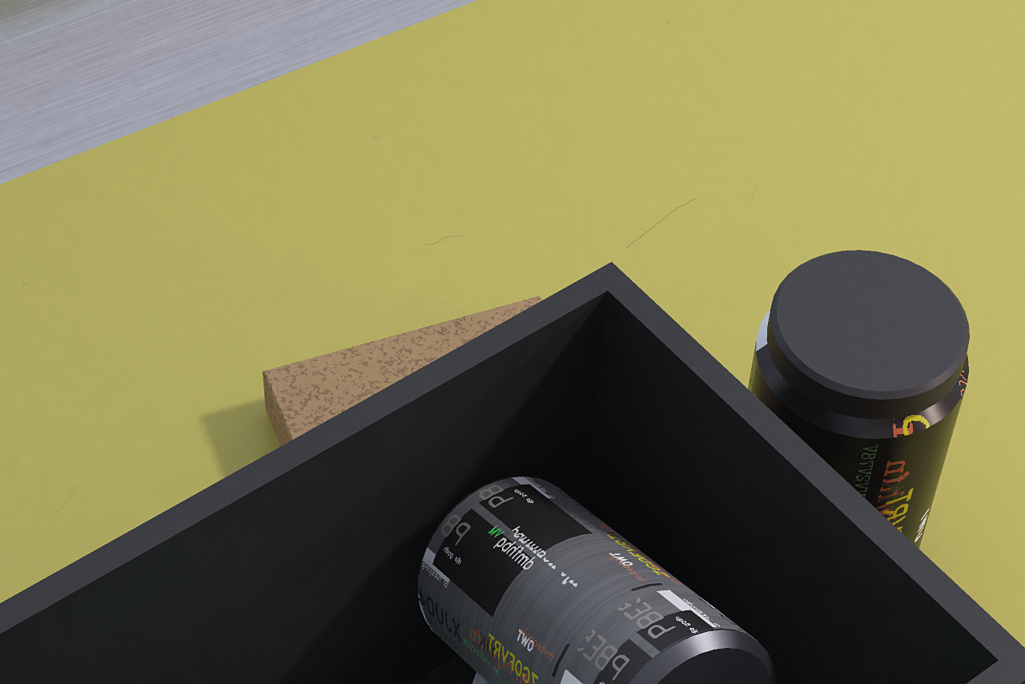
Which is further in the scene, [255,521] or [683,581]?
[683,581]

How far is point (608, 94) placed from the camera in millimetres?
1059

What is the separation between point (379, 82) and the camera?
3.477ft

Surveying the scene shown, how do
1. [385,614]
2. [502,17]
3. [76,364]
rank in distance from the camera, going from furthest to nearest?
1. [502,17]
2. [76,364]
3. [385,614]

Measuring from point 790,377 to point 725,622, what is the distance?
129 mm

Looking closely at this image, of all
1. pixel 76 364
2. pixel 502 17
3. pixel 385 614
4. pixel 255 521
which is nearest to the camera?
pixel 255 521

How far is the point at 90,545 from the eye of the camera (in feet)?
2.89

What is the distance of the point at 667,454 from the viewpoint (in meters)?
0.77

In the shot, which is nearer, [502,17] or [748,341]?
[748,341]

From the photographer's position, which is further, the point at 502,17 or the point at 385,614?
the point at 502,17

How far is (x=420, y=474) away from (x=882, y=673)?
0.16m

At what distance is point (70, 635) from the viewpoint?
675 mm

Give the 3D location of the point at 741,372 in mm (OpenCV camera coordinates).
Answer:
(97, 13, 949)

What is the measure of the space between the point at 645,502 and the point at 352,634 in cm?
11.4

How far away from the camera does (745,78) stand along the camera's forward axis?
3.512ft

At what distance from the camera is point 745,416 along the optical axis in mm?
714

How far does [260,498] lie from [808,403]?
0.21 meters

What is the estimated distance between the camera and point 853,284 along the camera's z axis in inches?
31.75

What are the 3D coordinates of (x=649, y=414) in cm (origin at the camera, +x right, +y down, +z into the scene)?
(4.7, 2.5, 76.4)

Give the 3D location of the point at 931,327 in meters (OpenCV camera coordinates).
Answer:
(0.149, -0.005, 0.794)

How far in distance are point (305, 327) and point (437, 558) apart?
231 mm

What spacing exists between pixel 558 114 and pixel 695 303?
13.1cm

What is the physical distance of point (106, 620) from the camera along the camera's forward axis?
68.2 centimetres
